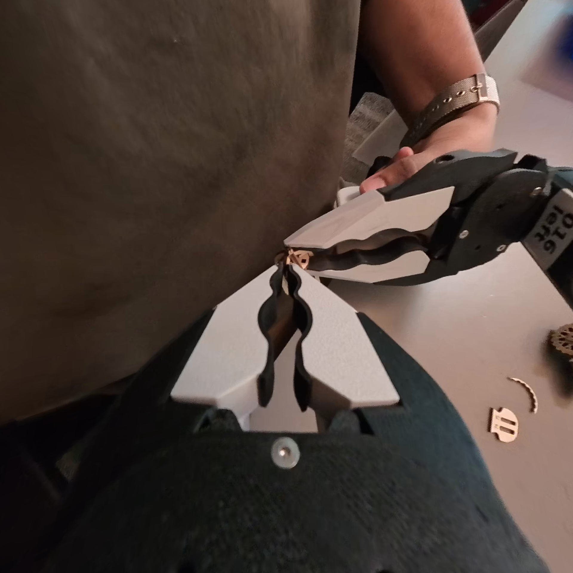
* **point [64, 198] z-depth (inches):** 3.6
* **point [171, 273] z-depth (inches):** 5.7
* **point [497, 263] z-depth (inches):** 10.0
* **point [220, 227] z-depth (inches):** 6.2
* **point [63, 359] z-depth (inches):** 4.7
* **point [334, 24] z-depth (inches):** 6.1
